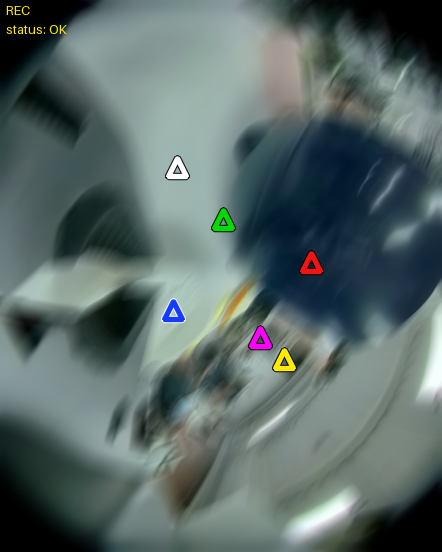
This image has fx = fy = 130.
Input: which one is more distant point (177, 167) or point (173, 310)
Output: Point (173, 310)
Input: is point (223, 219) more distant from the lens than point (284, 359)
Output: No
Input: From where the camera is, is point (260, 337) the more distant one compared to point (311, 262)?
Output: Yes
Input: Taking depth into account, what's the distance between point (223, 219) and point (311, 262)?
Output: 0.124 metres
